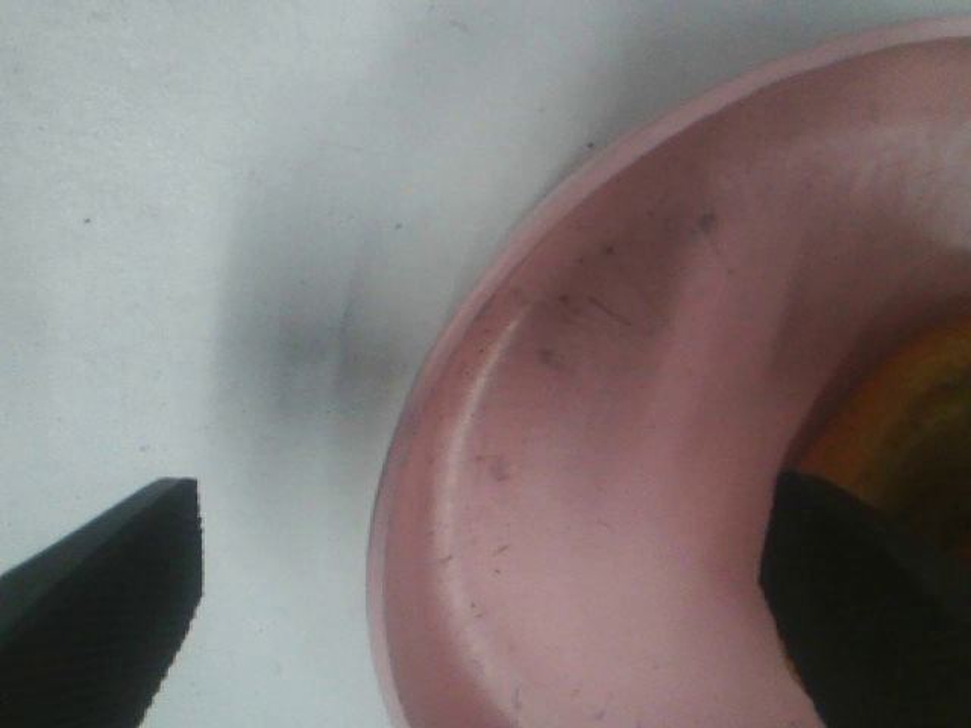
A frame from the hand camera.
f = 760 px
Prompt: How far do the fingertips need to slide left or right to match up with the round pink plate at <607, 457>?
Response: Right: 1.0 inches.

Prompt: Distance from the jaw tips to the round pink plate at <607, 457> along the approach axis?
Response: Approximately 1.2 inches.

